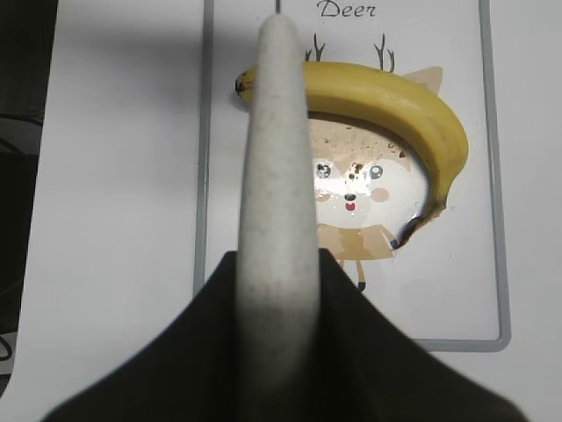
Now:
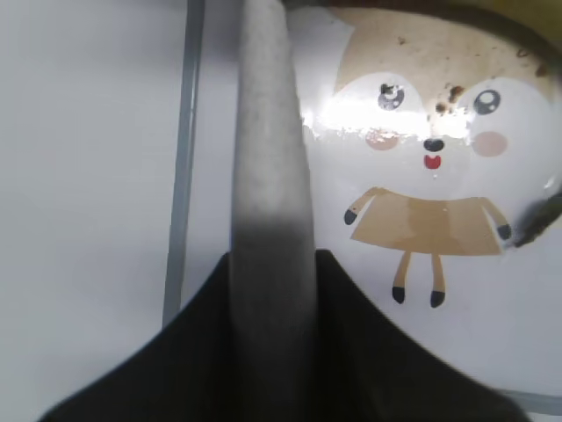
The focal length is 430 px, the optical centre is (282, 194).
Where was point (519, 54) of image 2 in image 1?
[389, 146]
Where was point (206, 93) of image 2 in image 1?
[213, 173]
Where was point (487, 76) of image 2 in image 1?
[374, 158]
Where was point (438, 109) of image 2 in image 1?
[350, 177]
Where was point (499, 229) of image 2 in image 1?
[390, 242]
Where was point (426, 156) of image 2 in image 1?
[346, 204]
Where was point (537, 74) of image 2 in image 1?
[400, 156]
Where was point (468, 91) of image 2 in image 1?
[365, 167]
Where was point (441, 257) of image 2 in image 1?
[361, 261]
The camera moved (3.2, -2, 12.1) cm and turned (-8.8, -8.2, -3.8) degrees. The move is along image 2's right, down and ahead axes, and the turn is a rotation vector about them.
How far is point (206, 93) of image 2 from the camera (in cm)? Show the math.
Same point in image 1: (213, 173)
Lens distortion: small
With the camera's turn undone = (213, 173) rotated by (8.8, 8.2, 3.8) degrees = (278, 104)
Shift in x = 278 − 206 = 72 px
Pixels from centre = 278 − 282 = -4 px
Depth = (focal length × move right − pixels from centre × move ahead) ÷ shift = (430 × 3.2 − (-4) × 12.1) ÷ 72 = (1376 − (-48.4)) ÷ 72 = 1424.4 ÷ 72 = 19.8 cm
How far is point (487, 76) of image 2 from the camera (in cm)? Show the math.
Same point in image 1: (374, 158)
Lens distortion: small
With the camera's turn undone = (374, 158) rotated by (8.8, 8.2, 3.8) degrees = (449, 96)
Shift in x = 449 − 487 = -38 px
Pixels from centre = 449 − 282 = 167 px
Depth = (focal length × move right − pixels from centre × move ahead) ÷ shift = (430 × 3.2 − 167 × 12.1) ÷ (-38) = (1376 − 2020.7) ÷ (-38) = -644.7 ÷ (-38) = 17.0 cm
